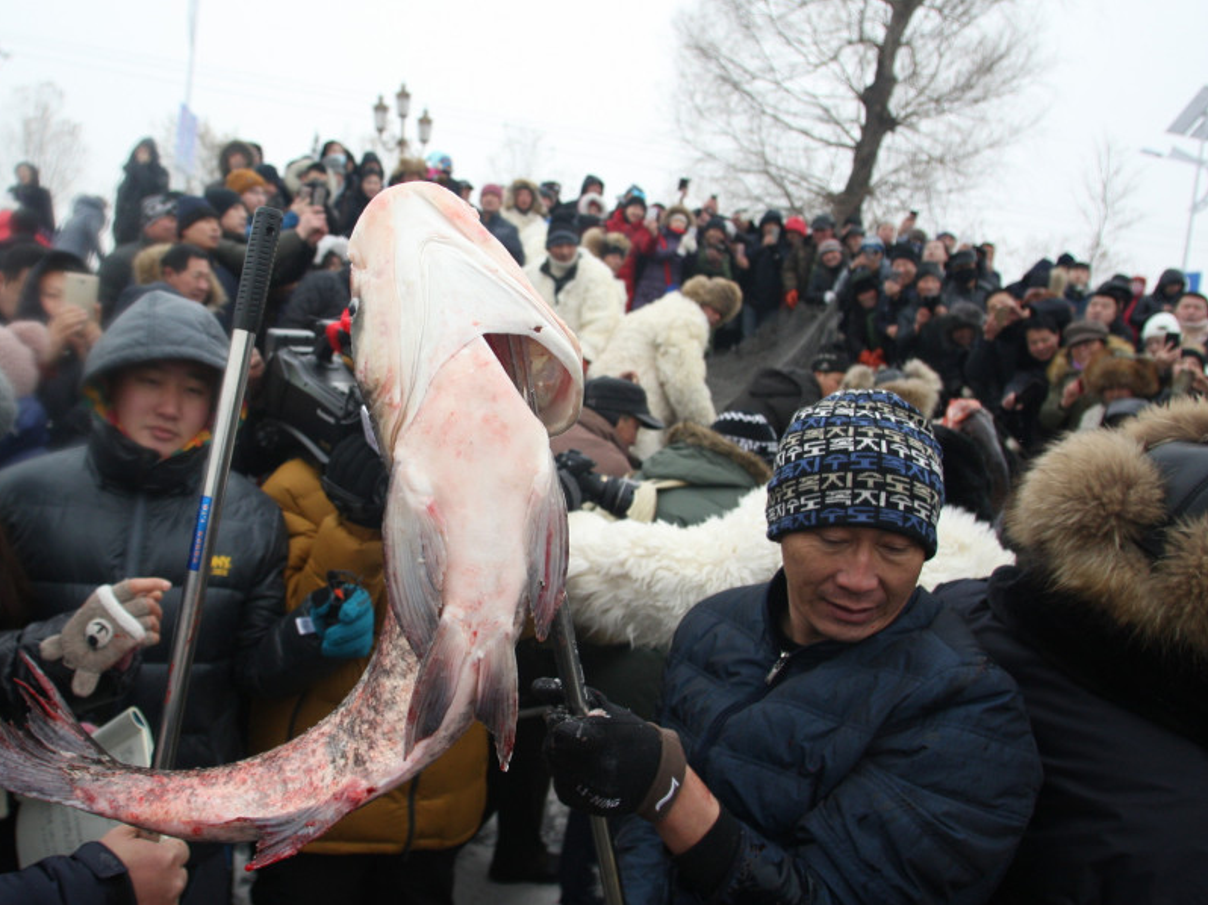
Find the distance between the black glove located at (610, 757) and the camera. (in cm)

Around 102.0 centimetres.

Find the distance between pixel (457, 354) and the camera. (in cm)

Around 79.0 centimetres.

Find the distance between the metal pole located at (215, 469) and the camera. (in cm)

Around 118.4 centimetres.

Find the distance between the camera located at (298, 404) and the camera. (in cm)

Around 184.2 centimetres.

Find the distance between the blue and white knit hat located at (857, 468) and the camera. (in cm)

Around 118.8 centimetres.

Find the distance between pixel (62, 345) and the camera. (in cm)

Around 252.6 centimetres.

